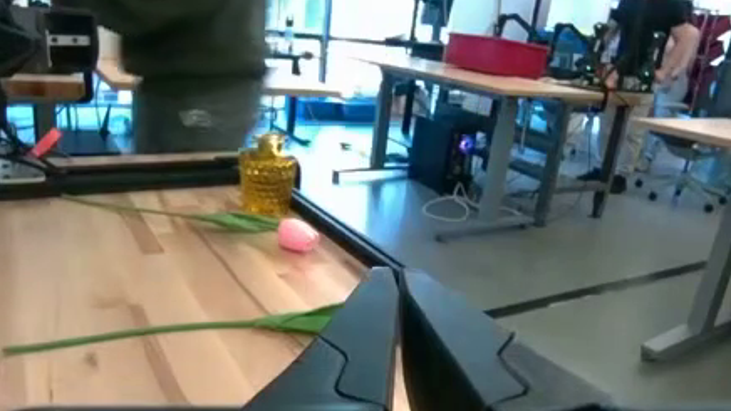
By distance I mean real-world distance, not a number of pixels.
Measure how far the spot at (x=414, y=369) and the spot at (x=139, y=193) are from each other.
The distance is about 69.7 cm.
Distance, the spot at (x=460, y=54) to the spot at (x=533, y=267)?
146.9 cm
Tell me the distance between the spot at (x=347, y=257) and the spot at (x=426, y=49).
About 390.5 cm apart.
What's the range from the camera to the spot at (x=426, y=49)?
The spot at (x=426, y=49) sits about 425.4 cm away.
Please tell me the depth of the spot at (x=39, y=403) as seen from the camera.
I'd estimate 33.3 cm.
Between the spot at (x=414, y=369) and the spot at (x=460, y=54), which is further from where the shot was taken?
The spot at (x=460, y=54) is more distant.
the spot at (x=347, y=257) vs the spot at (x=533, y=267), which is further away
The spot at (x=533, y=267) is farther.
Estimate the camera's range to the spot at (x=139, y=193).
71.6 cm or so.
